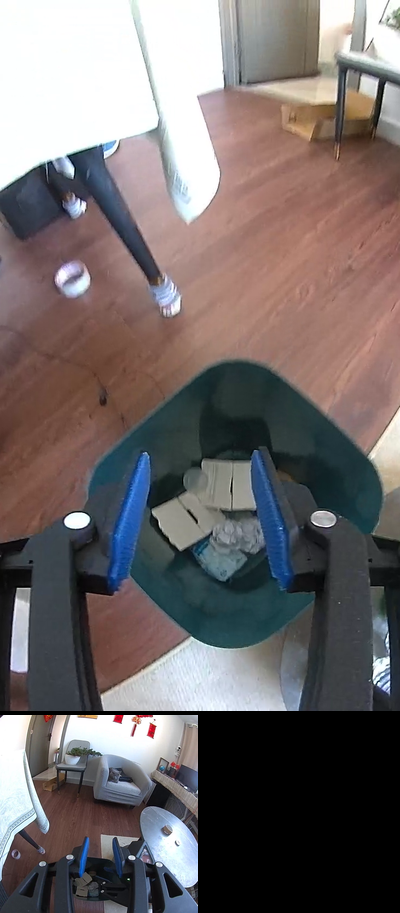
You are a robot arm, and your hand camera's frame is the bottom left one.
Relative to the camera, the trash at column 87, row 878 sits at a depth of 51.9 centimetres.
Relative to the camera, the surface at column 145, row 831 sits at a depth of 30.6 centimetres.
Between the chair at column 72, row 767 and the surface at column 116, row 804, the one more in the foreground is the chair at column 72, row 767.
